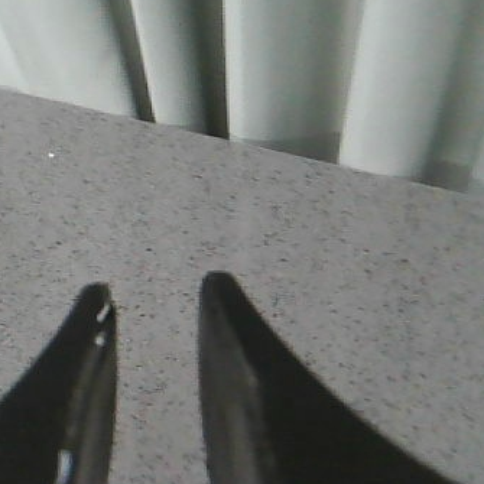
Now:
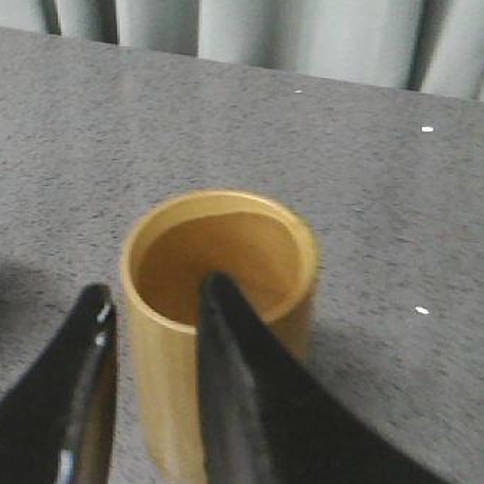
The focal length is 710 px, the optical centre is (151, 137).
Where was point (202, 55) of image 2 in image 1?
[348, 161]
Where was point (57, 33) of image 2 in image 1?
[149, 120]
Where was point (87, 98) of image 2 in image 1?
[196, 238]
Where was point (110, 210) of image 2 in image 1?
hidden
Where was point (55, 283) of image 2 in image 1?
out of view
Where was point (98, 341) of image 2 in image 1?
on the gripper
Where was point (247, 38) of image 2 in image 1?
[413, 145]
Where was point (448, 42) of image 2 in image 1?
out of view
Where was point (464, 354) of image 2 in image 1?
out of view
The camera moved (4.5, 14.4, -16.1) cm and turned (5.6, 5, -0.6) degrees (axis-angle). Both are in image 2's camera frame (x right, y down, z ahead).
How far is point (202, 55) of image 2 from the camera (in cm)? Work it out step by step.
Match in image 1: (348, 161)
Lens distortion: small
With the camera's turn undone = (348, 161) rotated by (-5.6, -5, 0.6) degrees = (283, 232)
Parallax in y = 232 − 55 = 177 px
Pixels from centre = 232 − 137 = 95 px
Depth = (focal length × move down − pixels from centre × move ahead) / parallax = (710 × 14.4 − 95 × (-16.1)) / 177 = (10224 − (-1529.5)) / 177 = 11753.5 / 177 = 66.4 cm
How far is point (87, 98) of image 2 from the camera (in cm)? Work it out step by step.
Match in image 1: (196, 238)
Lens distortion: small
With the camera's turn undone = (196, 238) rotated by (-5.6, -5, 0.6) degrees = (133, 310)
Parallax in y = 310 − 98 = 212 px
Pixels from centre = 310 − 137 = 173 px
Depth = (focal length × move down − pixels from centre × move ahead) / parallax = (710 × 14.4 − 173 × (-16.1)) / 212 = (10224 − (-2785.3)) / 212 = 13009.3 / 212 = 61.4 cm
